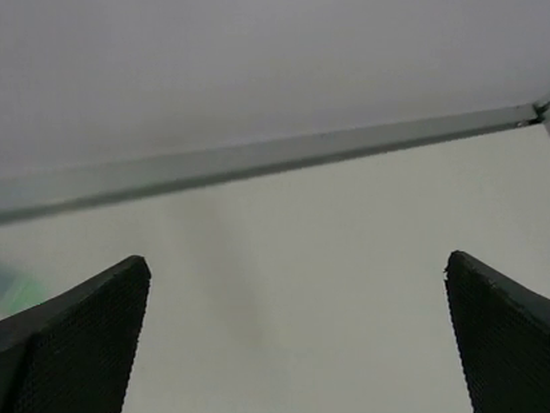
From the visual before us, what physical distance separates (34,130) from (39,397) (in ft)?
0.776

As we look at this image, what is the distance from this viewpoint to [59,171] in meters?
0.348

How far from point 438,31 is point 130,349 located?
332 millimetres

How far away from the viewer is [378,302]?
0.418 m

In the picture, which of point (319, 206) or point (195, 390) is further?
point (319, 206)

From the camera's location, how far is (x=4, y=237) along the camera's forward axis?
31.6 centimetres

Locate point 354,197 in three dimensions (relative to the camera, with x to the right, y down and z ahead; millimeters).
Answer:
(70, -8, 459)

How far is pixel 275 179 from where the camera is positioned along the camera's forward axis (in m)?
0.430

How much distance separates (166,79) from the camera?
29.9 centimetres

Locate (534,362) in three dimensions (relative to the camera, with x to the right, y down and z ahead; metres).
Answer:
(0.045, 0.027, 0.089)

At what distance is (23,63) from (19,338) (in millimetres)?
189

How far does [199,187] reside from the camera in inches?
15.78

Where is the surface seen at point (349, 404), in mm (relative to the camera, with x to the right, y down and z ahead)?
(52, 139, 368)

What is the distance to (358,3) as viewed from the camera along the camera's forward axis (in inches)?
11.97

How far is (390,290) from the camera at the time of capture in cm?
43.0

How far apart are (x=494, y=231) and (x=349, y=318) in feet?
0.720

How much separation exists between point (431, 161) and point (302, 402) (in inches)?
11.46

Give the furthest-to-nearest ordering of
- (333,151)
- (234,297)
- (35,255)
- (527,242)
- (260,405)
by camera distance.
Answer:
1. (527,242)
2. (333,151)
3. (234,297)
4. (260,405)
5. (35,255)

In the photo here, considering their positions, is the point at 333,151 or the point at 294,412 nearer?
the point at 294,412

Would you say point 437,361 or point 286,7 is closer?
point 286,7

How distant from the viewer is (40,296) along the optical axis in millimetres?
309

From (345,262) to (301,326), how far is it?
0.233 feet

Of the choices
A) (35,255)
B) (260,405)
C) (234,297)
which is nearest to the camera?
(35,255)
